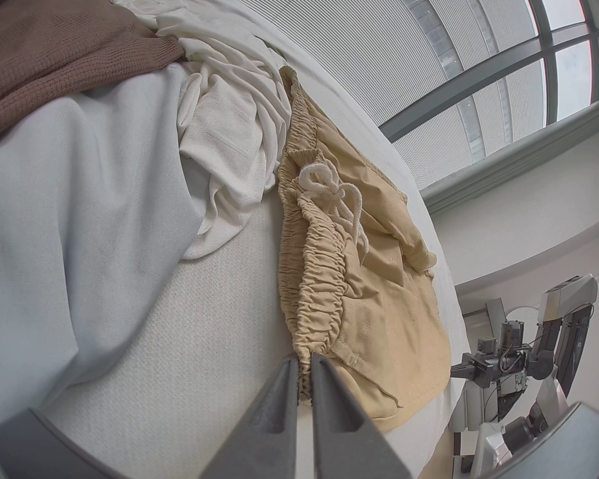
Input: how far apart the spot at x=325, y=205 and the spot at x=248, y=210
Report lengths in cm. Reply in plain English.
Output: Straight-line distance, the spot at x=325, y=205 to the spot at x=248, y=210: 5 centimeters.
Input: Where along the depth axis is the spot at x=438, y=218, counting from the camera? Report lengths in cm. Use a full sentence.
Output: The range from the camera to the spot at x=438, y=218 is 181 centimeters.
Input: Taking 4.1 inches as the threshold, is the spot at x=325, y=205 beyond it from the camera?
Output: yes
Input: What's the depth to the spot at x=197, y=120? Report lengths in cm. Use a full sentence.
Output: The camera sees the spot at x=197, y=120 at a depth of 10 centimeters.
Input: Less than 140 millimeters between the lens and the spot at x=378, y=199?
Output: no
